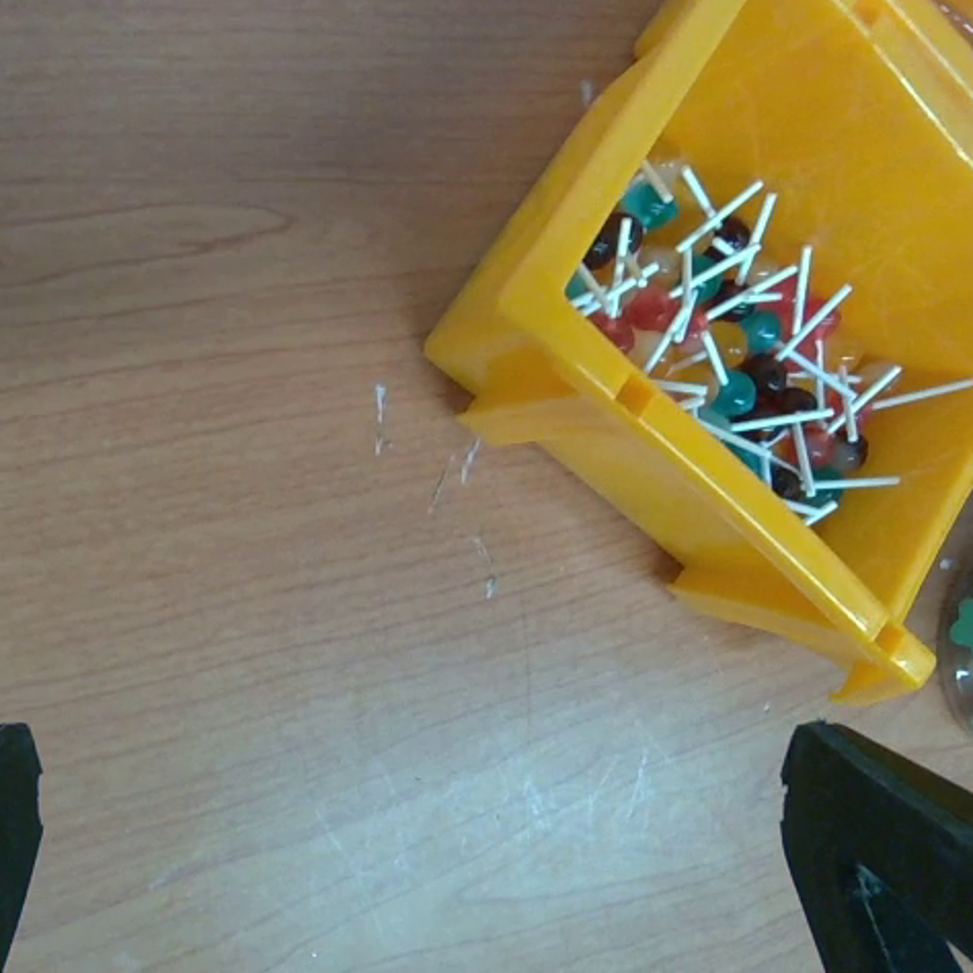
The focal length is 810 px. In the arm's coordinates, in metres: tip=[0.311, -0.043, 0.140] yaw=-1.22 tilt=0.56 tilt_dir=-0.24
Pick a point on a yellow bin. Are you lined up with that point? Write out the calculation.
Yellow bin: at (826, 95)
Where the gripper would land: (256, 622)
Gap right in the picture ≈ 0.131 m
Gap up in the picture ≈ 0.133 m
Picture right, in the arm's axes = (cos(yaw), sin(yaw)) = (cos(-1.22), sin(-1.22)) = (0.344, -0.939)
Picture up, in the arm's axes = (-sin(yaw), cos(yaw)) = (0.939, 0.344)
Move = gap right · picture right + gap up · picture up = 0.131 · (0.344, -0.939) + 0.133 · (0.939, 0.344) = (0.170, -0.077) m
New position = tip + move = (0.311, -0.043) + (0.170, -0.077) = (0.481, -0.120) m
Length of the move = √(0.170² + (-0.077)²) = 0.187 m
Lined up (within 0.02 m)? 0.187 ≥ 0.02, so no
